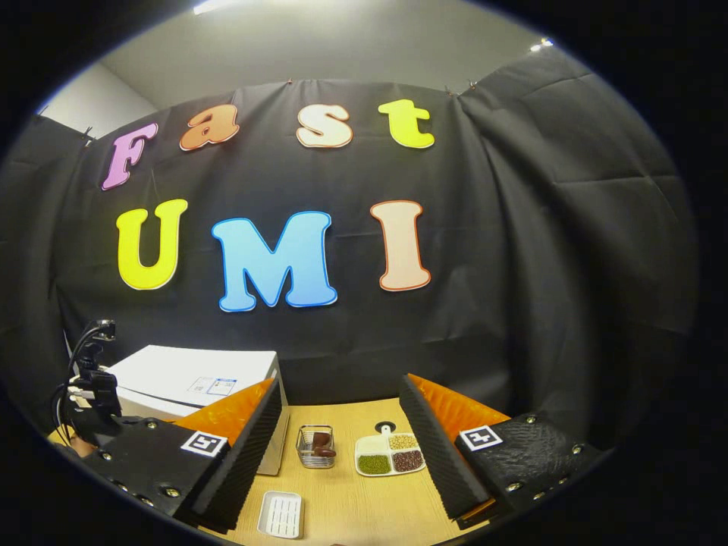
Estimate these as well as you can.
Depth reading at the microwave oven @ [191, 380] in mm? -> 343 mm.
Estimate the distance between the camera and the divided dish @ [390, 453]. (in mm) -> 378 mm.
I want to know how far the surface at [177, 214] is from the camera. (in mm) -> 543 mm.
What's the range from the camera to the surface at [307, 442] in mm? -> 380 mm.
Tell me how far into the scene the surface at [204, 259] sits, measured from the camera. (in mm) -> 577 mm.
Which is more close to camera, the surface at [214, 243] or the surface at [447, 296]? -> The surface at [214, 243].
